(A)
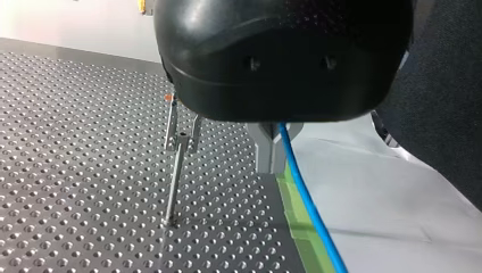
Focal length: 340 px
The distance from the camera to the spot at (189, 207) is 17.0 inches.
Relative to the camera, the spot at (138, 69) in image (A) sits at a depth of 28.0 inches.
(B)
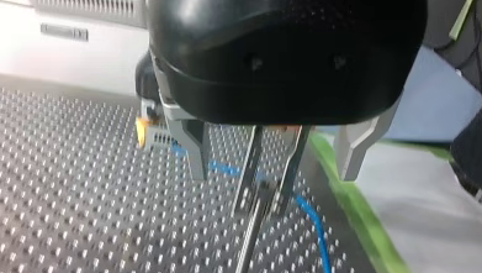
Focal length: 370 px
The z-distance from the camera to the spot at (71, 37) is 40.0 inches.
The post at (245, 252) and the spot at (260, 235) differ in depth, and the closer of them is the post at (245, 252).
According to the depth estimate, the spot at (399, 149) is 28.4 inches from the camera.
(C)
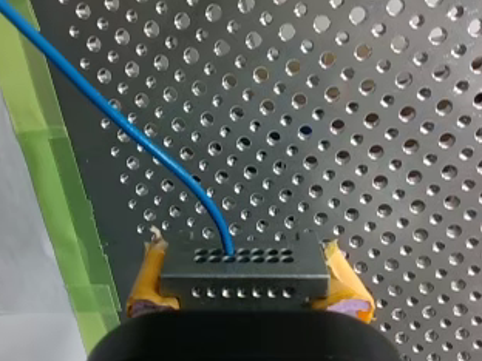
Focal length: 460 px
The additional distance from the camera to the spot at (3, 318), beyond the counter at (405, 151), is 4.8 inches.
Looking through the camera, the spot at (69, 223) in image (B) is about 13.2 inches away.
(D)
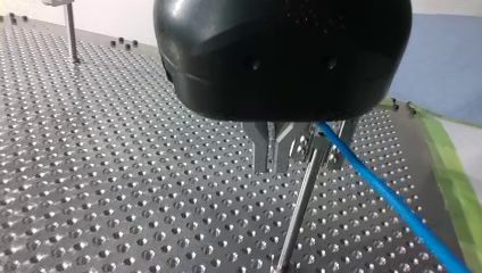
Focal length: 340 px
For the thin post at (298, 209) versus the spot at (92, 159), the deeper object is the spot at (92, 159).
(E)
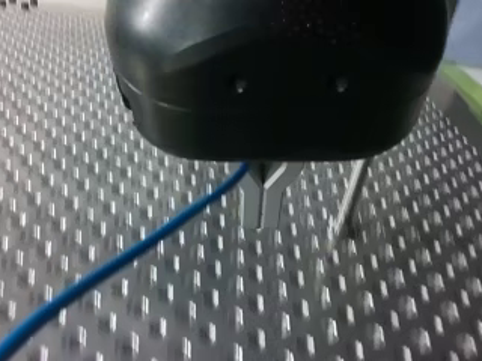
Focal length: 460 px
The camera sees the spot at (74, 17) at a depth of 23.1 inches.
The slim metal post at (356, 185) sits 9.6 inches from the camera.
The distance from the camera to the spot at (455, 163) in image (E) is 14.1 inches.
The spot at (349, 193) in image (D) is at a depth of 14.4 inches.
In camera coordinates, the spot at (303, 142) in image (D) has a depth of 8.1 inches.
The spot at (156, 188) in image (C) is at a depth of 12.8 inches.
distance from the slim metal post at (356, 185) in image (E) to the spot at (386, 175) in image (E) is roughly 3.5 inches
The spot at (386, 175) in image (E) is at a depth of 12.7 inches.
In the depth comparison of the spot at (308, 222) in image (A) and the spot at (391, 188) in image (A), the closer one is the spot at (308, 222) in image (A).
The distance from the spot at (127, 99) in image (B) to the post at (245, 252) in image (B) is 18.2 inches.
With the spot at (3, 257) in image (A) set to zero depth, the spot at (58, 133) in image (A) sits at 6.5 inches.
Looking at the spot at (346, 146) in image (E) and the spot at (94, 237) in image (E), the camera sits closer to the spot at (346, 146) in image (E).
